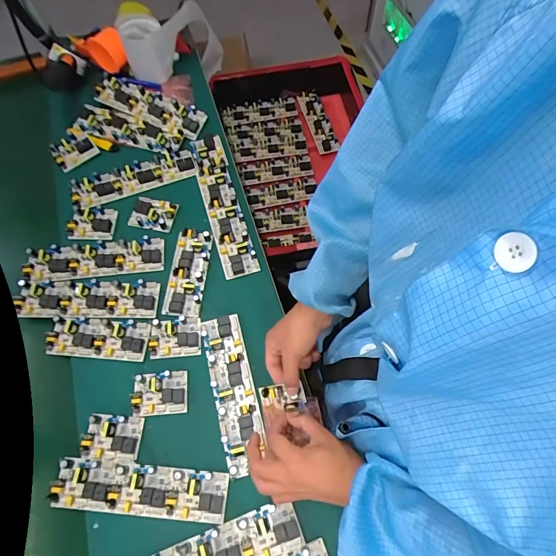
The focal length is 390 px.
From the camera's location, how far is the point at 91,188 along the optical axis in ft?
2.531

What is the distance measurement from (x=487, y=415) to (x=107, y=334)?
1.853ft

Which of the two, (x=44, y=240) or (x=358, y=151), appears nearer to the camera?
(x=358, y=151)

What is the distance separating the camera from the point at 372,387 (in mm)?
401

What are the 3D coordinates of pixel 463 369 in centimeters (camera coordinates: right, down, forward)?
(12.1, 5.9, 25.4)

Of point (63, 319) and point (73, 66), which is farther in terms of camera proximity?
point (73, 66)

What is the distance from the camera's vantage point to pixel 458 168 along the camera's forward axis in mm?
258

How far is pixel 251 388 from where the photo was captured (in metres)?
0.608

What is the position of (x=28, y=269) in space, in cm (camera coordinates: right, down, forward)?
(-44.4, -1.5, 69.5)

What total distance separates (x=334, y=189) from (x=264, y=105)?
926 millimetres

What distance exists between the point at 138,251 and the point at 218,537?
0.467m

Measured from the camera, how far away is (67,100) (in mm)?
879

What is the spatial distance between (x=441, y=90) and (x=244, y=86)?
1.070m

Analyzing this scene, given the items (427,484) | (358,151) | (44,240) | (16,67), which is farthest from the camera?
(16,67)

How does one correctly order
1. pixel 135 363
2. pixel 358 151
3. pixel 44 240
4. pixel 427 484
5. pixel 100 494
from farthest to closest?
pixel 44 240
pixel 135 363
pixel 100 494
pixel 358 151
pixel 427 484

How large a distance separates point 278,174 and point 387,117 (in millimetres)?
742

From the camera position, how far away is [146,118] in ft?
2.781

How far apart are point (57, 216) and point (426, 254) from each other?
26.99 inches

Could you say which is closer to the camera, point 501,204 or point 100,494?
point 501,204

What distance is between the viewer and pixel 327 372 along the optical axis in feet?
1.741

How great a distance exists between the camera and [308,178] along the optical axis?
1112mm

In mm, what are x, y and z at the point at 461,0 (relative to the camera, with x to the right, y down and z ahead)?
(132, -200, 281)

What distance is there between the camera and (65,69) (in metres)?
0.882
